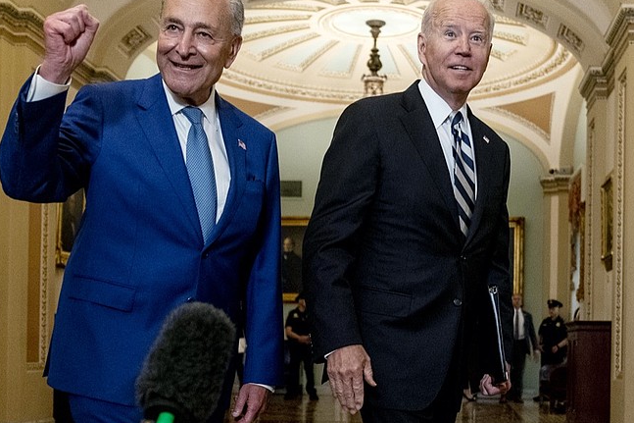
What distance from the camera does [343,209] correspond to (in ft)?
10.6

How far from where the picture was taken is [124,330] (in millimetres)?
2577

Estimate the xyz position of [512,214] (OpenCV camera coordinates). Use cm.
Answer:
(381, 6, 2164)

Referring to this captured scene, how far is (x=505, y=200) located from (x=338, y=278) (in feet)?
2.38

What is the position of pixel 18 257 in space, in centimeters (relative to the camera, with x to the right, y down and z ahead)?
(-291, 45, 1076)

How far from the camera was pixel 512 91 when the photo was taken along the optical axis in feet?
69.2

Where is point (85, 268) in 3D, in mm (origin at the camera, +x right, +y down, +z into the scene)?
(-548, 135, 2625)

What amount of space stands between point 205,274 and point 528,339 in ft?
55.9

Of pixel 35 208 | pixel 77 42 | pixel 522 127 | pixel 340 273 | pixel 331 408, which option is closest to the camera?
pixel 77 42

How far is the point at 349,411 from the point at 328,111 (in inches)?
770

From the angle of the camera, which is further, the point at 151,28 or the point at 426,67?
the point at 151,28

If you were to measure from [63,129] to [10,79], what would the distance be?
853 centimetres

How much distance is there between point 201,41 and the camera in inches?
108

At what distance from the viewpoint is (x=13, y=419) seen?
10676mm

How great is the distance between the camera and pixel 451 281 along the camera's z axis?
330 cm

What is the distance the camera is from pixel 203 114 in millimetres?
2864

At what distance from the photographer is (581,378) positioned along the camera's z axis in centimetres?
1147

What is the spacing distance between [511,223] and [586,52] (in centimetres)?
787

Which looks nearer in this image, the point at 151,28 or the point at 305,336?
the point at 151,28

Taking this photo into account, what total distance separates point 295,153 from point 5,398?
41.1 feet

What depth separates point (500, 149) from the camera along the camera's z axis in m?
3.64

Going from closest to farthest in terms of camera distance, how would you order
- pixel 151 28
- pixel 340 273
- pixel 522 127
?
pixel 340 273, pixel 151 28, pixel 522 127

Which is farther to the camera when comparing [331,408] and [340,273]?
[331,408]
